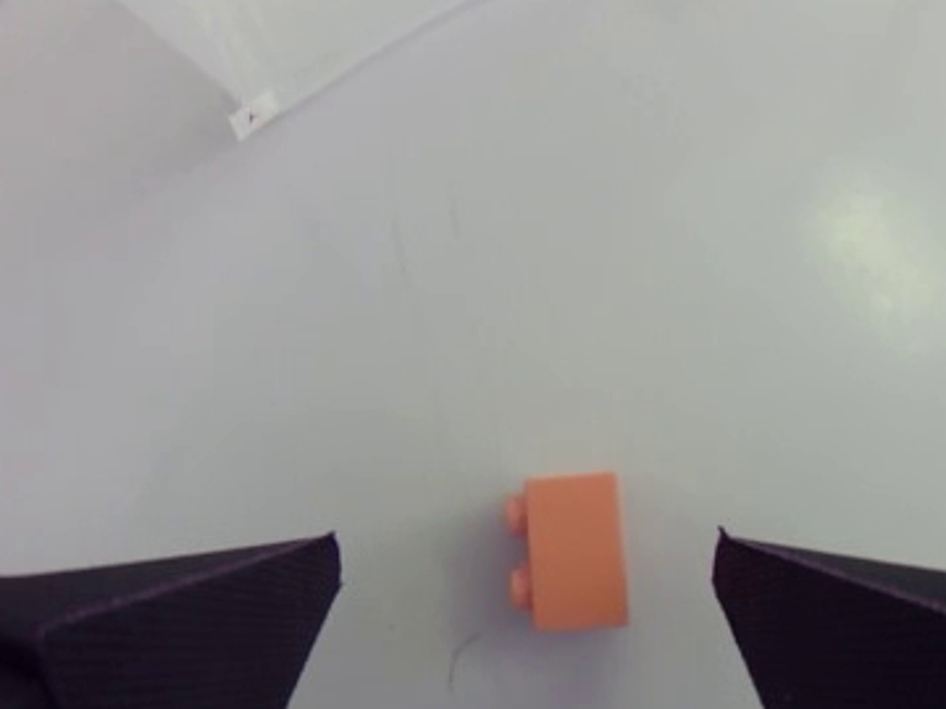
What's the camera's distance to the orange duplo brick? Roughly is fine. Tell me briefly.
The camera is 5 in from the orange duplo brick.
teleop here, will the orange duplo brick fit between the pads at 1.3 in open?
Yes
